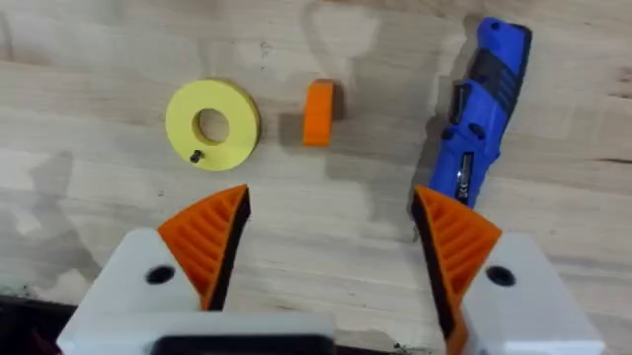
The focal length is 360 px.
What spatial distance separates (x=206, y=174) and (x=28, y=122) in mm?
192

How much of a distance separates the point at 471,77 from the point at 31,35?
1.358ft

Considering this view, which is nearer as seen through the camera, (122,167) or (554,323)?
(554,323)

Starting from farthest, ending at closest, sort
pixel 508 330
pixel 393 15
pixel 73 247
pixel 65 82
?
pixel 73 247, pixel 65 82, pixel 393 15, pixel 508 330

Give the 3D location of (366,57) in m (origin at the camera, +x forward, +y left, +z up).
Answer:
(0.339, -0.044, 0.108)

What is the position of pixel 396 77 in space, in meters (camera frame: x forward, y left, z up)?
(0.343, -0.073, 0.090)

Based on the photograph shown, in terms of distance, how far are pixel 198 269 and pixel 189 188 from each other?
0.867 ft

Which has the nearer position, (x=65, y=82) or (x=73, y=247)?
(x=65, y=82)

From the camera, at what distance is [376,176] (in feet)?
1.23

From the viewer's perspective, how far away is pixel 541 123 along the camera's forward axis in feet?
1.14

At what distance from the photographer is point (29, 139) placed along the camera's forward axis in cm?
38.2

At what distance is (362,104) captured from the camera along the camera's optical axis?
35.2 cm

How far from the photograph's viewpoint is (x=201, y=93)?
1.116 feet

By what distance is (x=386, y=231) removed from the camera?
39.7cm

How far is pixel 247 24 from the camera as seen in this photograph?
1.097 feet

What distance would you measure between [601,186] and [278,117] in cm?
33.8

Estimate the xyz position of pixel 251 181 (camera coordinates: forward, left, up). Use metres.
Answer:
(0.385, 0.073, -0.010)

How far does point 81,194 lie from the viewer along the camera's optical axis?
39.9 centimetres

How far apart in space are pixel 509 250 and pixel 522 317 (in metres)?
0.03

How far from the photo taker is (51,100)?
36.7cm

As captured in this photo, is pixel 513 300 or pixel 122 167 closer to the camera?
pixel 513 300

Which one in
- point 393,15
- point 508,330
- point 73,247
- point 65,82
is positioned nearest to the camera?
point 508,330

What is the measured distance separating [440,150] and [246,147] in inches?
7.34
